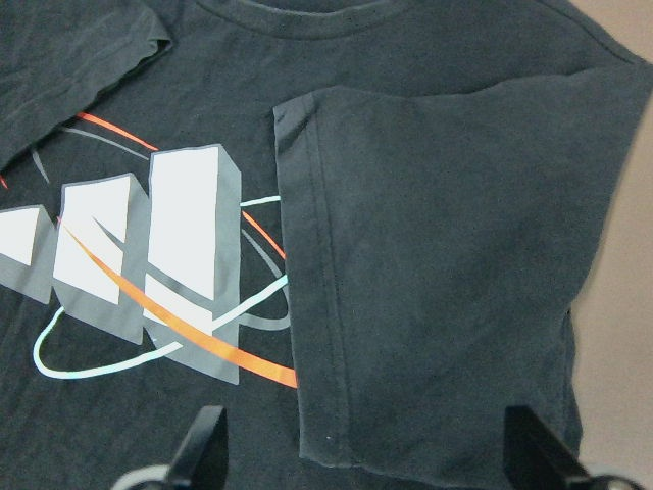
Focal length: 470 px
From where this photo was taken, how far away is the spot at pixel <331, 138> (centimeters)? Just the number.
27.5
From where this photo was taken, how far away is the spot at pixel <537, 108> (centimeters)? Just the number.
27.0
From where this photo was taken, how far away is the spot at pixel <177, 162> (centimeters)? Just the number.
27.9
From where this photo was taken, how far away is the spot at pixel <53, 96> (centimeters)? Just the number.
29.2
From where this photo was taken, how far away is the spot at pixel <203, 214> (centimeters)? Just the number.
26.8
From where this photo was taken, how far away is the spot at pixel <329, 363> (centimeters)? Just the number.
23.6
